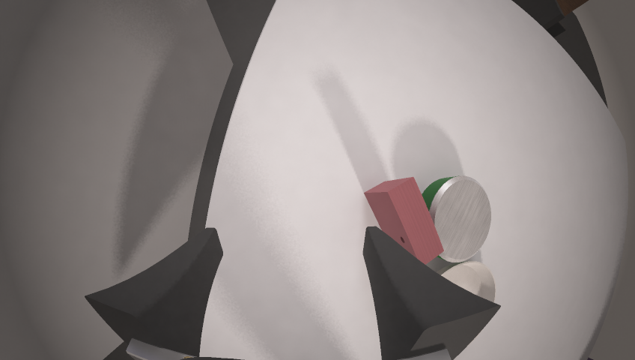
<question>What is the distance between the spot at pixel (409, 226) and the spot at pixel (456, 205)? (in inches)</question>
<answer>approximately 2.7in</answer>
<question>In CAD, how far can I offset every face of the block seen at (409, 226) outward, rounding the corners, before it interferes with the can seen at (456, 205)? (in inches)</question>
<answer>approximately 0.2in</answer>
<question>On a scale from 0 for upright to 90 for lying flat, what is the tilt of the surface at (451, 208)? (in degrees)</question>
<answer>approximately 90°</answer>
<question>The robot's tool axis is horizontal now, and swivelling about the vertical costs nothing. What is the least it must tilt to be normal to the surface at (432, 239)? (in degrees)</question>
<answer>approximately 90°</answer>
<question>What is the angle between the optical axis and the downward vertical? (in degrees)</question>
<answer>approximately 7°</answer>
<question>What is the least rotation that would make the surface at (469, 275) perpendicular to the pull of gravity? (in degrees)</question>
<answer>approximately 0°</answer>
